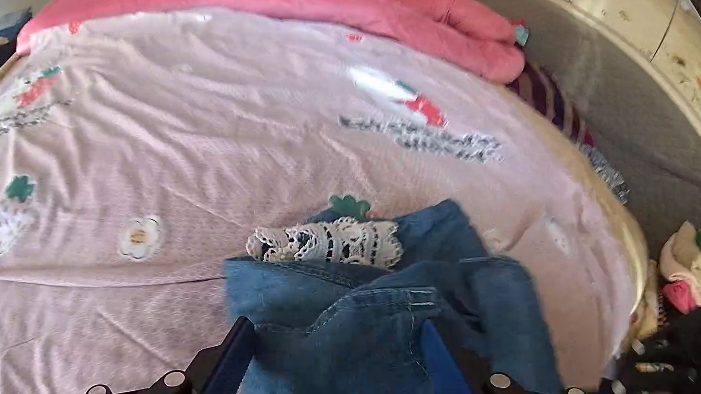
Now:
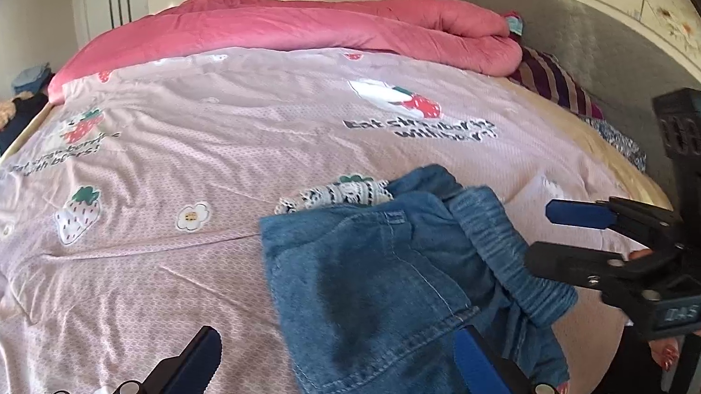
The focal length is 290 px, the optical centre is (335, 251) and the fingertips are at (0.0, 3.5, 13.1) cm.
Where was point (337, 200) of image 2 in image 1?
[336, 250]
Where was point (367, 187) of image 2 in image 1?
[374, 232]
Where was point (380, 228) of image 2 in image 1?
[396, 319]
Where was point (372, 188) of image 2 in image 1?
[379, 234]
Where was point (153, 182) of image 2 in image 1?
[97, 178]
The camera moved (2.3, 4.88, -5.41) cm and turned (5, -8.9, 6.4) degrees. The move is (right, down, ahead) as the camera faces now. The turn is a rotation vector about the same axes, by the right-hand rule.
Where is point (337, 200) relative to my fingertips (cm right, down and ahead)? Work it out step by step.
In image 1: (336, 250)
Lens distortion: small
Corrected for the turn = (336, 250) rotated by (-5, 8.9, -6.4) degrees = (383, 273)
Parallax in y = 273 − 200 = 73 px
Pixels from centre = 273 − 251 = 22 px
Depth = (focal length × move down − pixels from centre × move ahead) / parallax = (290 × 4.88 − 22 × (-5.41)) / 73 = (1415.2 − (-119.02)) / 73 = 1534.22 / 73 = 21.0 cm
Right of the camera = (x − centre x) × depth / focal length = (337 − 335) × 21.0 / 290 = 0.1 cm
Down from the camera = (y − centre y) × depth / focal length = (200 − 251) × 21.0 / 290 = -3.7 cm
From the fingertips = (right, down, depth) − fingertips = (0.1, -3.7, 21.0) − (0.0, 3.5, 13.1) = (0.1, -7.2, 7.9) cm
Between the fingers? no
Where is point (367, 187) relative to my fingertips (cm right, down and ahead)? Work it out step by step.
In image 1: (374, 232)
Lens distortion: small
Corrected for the turn = (374, 232) rotated by (-5, 8.9, -6.4) degrees = (420, 250)
Parallax in y = 250 − 187 = 63 px
Pixels from centre = 250 − 251 = -1 px
Depth = (focal length × move down − pixels from centre × move ahead) / parallax = (290 × 4.88 − (-1) × (-5.41)) / 63 = (1415.2 − 5.41) / 63 = 1409.79 / 63 = 22.4 cm
Right of the camera ≈ 2.5 cm
Down from the camera ≈ -5.1 cm
From the fingertips = (right, down, depth) − fingertips = (2.5, -5.1, 22.4) − (0.0, 3.5, 13.1) = (2.5, -8.6, 9.3) cm
Between the fingers? no
